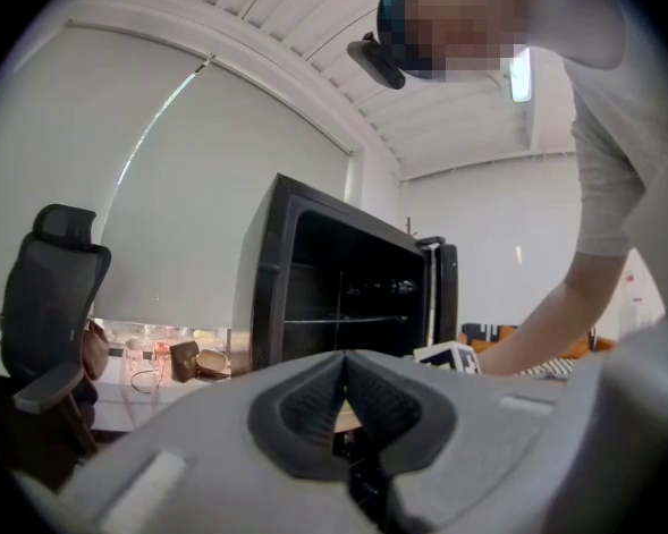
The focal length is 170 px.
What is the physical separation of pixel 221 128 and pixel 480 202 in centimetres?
283.4

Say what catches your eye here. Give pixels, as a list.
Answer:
- open fridge (343, 291)

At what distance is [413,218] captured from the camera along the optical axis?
233.6 centimetres

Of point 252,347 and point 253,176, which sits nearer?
point 252,347

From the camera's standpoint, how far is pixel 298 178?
4.541 ft

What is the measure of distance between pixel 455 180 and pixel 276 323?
2853 mm

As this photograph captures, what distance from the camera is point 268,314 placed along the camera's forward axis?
16.6 cm

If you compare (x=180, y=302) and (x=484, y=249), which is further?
(x=484, y=249)

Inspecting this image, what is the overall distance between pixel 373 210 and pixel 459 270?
130.5 centimetres

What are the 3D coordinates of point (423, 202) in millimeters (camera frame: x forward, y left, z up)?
(2264, -1315, 954)

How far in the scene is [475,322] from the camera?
162.5 centimetres

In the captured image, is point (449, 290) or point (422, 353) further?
point (449, 290)

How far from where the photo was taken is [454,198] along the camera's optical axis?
198.1 cm

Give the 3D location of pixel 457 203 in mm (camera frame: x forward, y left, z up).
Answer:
(1946, -1672, 864)

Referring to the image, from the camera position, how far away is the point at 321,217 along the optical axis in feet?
0.737

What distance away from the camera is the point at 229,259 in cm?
99.5

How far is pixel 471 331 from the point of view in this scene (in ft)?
5.222

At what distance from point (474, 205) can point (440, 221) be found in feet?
1.669
